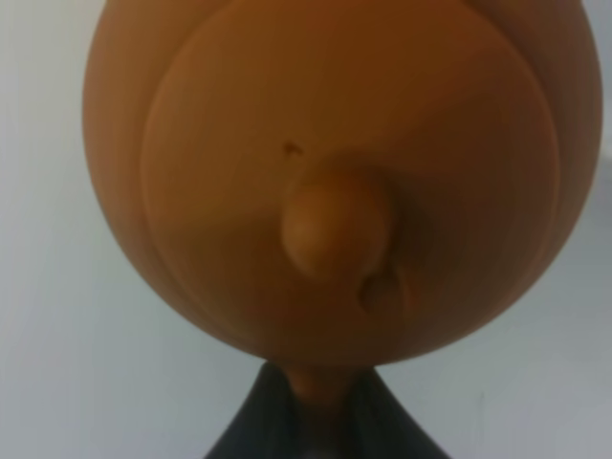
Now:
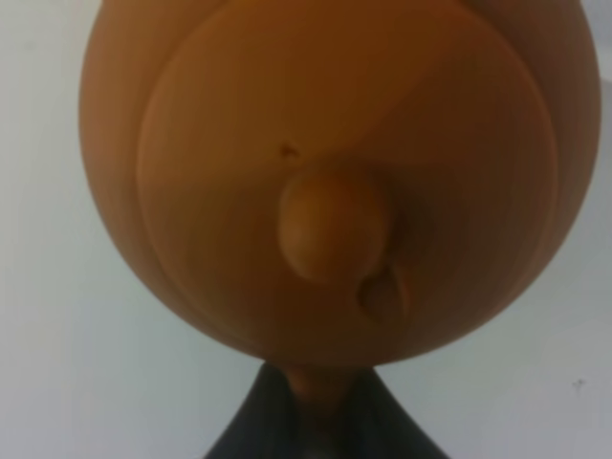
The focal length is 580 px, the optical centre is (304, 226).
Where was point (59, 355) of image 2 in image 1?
out of view
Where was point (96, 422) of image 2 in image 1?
out of view
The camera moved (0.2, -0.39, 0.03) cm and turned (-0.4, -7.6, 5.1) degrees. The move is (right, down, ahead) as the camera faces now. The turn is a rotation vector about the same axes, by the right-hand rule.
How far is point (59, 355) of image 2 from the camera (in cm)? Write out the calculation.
Match in image 1: out of view, so can't triangulate
Estimated depth ≈ 24.5 cm
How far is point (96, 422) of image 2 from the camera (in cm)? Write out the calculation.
Match in image 1: out of view, so can't triangulate
Estimated depth ≈ 25.2 cm
